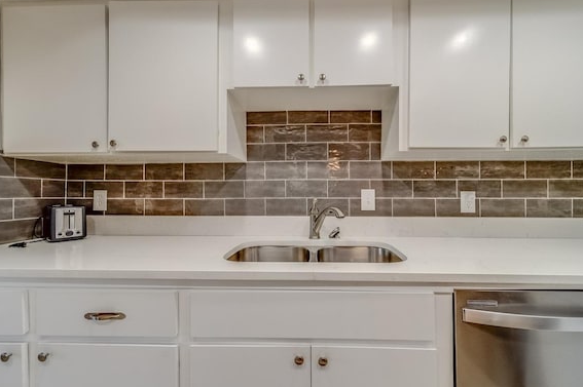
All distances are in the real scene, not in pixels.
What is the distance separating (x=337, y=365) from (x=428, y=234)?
3.09 ft

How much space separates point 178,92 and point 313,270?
0.97 metres

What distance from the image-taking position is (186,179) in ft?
5.62

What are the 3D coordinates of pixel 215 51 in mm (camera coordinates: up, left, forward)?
(621, 333, 1327)

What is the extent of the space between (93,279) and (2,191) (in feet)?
2.79

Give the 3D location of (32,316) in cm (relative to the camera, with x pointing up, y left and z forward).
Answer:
(-41, 87, 100)

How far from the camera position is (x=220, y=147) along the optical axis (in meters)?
1.35

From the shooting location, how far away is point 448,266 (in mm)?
1020

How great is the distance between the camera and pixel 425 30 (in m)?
1.29

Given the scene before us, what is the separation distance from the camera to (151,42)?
1340 millimetres

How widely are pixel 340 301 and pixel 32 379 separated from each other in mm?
1071

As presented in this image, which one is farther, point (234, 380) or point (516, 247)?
point (516, 247)

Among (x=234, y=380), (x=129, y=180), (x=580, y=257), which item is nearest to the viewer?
(x=234, y=380)

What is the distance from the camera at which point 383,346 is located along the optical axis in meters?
0.96

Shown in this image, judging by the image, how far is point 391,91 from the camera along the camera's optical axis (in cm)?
138

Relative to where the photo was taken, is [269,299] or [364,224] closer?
[269,299]

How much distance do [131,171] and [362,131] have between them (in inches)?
52.4

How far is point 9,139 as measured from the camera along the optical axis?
1.38 meters

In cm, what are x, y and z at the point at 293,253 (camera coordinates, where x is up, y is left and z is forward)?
(-32, -1, 158)

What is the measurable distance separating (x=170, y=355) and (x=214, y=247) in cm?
47

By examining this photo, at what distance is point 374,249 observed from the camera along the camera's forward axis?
1547mm

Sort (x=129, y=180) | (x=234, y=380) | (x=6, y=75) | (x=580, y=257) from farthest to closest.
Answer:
(x=129, y=180) → (x=6, y=75) → (x=580, y=257) → (x=234, y=380)

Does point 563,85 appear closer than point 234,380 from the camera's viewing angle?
No
